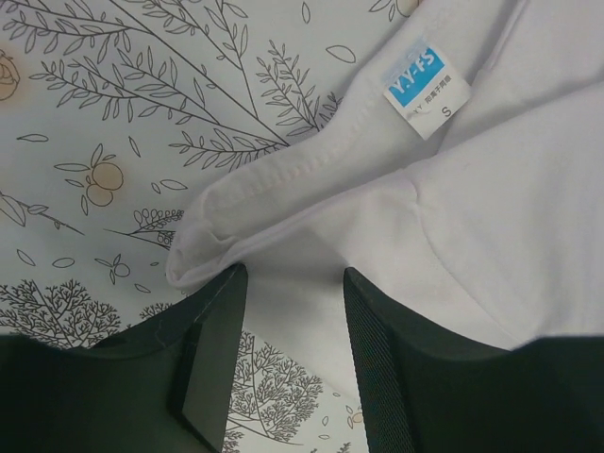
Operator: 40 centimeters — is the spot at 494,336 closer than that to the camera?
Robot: yes
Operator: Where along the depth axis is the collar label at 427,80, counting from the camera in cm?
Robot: 14.0
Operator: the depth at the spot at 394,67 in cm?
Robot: 13.6
